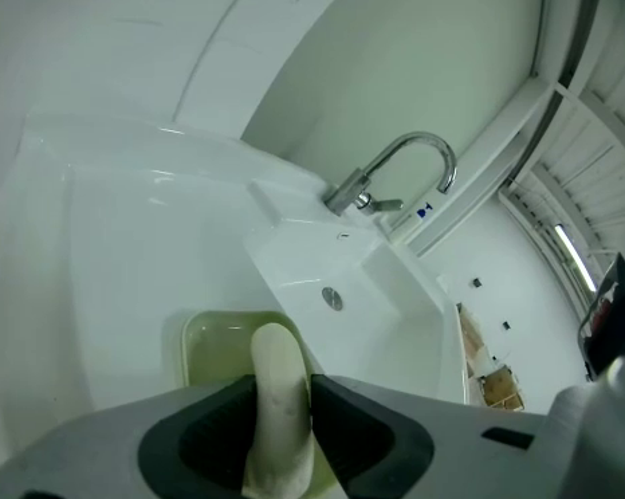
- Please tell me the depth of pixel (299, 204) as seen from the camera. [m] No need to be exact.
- ~0.38 m.
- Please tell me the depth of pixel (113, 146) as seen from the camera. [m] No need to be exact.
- ~0.15 m.
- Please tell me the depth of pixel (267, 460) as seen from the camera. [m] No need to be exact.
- ~0.07 m.
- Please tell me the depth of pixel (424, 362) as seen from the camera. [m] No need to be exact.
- ~0.36 m.
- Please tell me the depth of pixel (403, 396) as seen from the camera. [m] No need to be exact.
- ~0.07 m.
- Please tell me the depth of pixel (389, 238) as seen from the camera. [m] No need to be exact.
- ~0.81 m.
